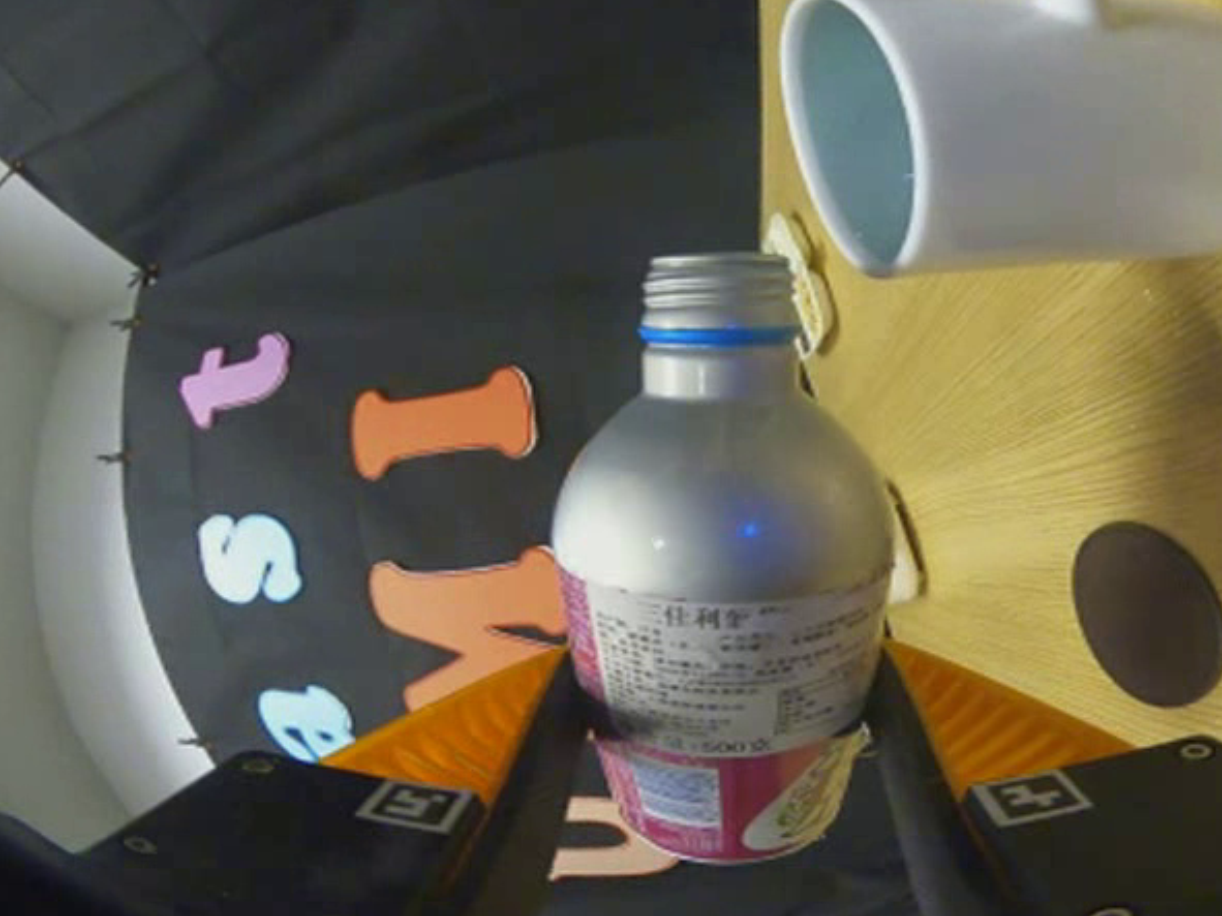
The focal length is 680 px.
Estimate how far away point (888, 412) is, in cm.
48.8
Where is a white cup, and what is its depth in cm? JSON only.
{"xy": [1076, 71], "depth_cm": 8.2}
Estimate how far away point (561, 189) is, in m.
0.984
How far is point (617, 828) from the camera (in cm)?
82.9
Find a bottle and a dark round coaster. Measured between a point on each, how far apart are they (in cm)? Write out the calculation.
Bottle: pixel (718, 530), depth ≈ 9.9 cm
Dark round coaster: pixel (1150, 613), depth ≈ 20.9 cm
Offset across the image ≈ 18.3 cm
Depth offset = 20.9 - 9.9 = 11.0 cm
Total distance = sqrt(offset across the image^2 + depth offset^2) = sqrt(18.3^2 + 11.0^2) = 21.4 cm
